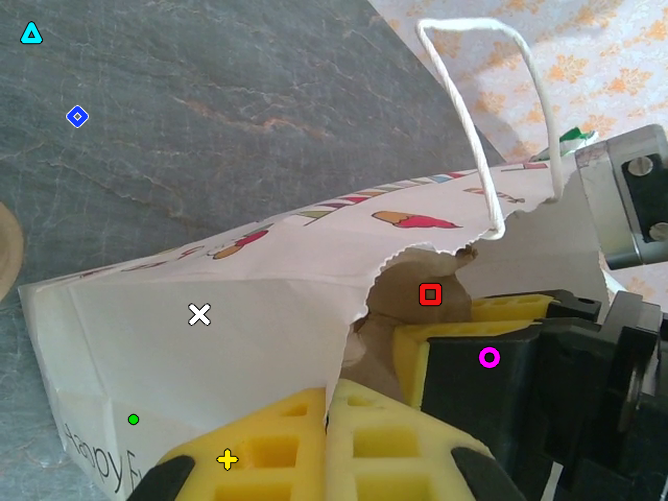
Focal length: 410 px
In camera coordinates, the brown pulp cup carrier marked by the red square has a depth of 173 mm.
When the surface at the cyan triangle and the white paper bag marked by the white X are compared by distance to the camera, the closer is the white paper bag marked by the white X.
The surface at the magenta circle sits 132 mm from the camera.
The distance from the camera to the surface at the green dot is 179 mm.
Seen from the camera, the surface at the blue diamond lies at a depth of 302 mm.
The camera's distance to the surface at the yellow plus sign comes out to 62 mm.
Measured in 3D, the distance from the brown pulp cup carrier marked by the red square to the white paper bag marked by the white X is 95 mm.
